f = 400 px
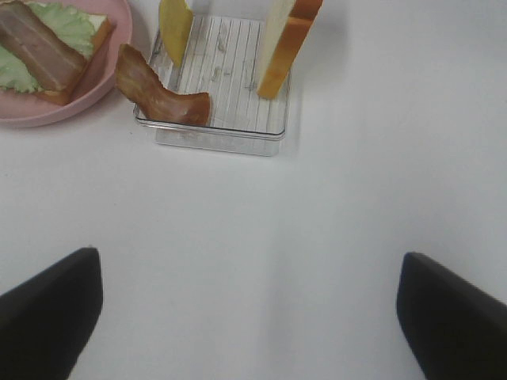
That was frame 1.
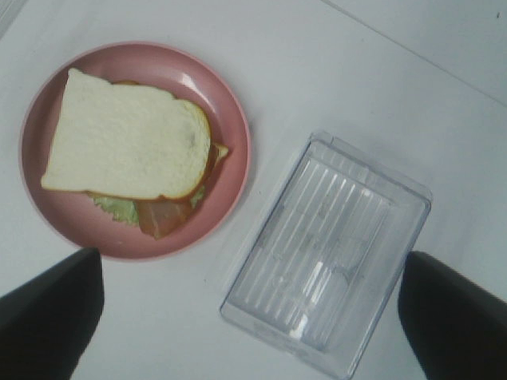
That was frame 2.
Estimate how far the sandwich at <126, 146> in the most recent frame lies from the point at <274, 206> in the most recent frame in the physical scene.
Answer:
Approx. 154 millimetres
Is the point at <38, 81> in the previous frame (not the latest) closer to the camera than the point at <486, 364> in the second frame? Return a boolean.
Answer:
False
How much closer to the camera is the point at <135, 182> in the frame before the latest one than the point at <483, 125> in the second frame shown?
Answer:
74 millimetres
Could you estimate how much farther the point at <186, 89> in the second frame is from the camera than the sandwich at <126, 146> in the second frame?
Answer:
Approx. 57 millimetres
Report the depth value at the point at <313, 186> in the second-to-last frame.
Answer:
Approx. 367 millimetres
